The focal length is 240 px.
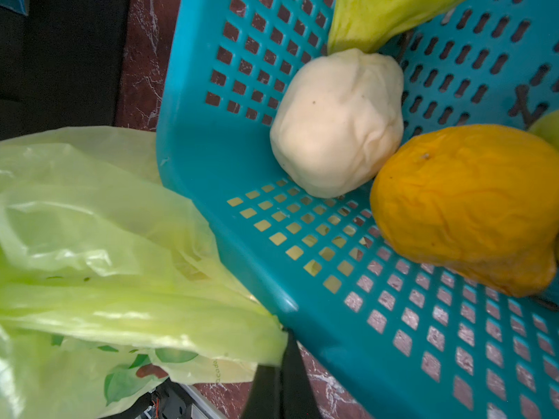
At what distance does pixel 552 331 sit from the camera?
0.116 metres

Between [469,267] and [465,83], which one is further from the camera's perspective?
[465,83]

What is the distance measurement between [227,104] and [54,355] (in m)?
0.125

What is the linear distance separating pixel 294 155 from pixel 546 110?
13.1 cm

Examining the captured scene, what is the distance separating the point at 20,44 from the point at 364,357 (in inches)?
15.96

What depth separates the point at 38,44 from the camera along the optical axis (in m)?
0.257

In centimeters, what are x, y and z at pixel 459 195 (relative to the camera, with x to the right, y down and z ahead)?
(6.9, -0.5, 9.1)

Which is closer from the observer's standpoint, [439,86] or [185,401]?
[439,86]

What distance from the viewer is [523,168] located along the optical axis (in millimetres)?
84

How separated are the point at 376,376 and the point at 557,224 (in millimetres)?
83

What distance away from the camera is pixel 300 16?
0.134 m

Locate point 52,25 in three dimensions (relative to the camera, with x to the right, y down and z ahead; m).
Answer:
(-0.254, -0.192, 0.259)

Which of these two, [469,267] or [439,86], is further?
[439,86]

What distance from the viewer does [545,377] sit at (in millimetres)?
96

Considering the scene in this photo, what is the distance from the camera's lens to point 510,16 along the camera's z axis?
0.403 ft

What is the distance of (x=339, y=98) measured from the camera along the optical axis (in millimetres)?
110

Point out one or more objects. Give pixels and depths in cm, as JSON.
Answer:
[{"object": "teal basket", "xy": [348, 326], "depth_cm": 8.8}]

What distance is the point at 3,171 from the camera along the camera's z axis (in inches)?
3.17
